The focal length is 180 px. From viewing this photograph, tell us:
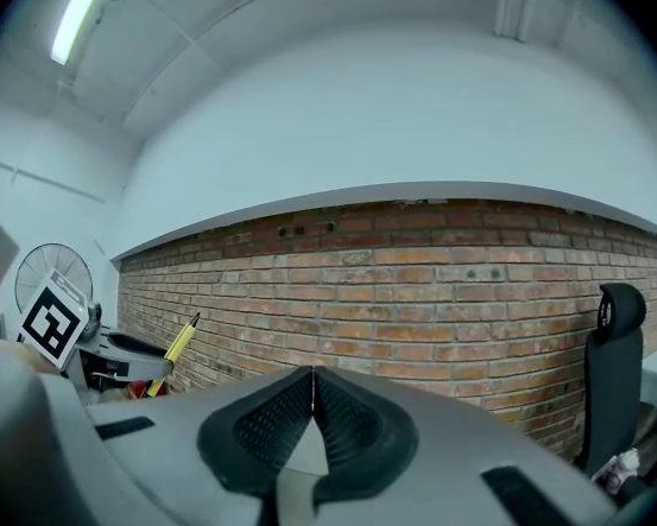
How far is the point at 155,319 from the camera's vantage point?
2.841 feet

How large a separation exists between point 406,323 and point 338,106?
0.734 metres

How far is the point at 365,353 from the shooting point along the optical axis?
500 mm

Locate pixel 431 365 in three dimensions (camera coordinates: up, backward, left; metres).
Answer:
(-0.291, -0.438, -0.303)

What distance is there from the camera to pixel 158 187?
2.716 feet

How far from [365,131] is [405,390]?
60.5 centimetres

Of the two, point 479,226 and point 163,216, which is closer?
point 479,226

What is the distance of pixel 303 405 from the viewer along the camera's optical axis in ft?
0.292

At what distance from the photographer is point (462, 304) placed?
0.446m

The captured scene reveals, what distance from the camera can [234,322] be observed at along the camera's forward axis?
0.656m

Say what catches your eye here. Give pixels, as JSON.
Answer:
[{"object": "knife", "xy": [181, 337]}]

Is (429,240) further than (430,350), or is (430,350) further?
(429,240)

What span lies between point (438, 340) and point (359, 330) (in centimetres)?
23.6

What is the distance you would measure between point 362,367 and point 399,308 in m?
0.212

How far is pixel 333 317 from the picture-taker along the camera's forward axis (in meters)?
0.550

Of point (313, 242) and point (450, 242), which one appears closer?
point (450, 242)

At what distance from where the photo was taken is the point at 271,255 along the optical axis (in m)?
0.659

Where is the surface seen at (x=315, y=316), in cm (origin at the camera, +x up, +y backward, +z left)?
(-17.5, -56.7, 4.2)
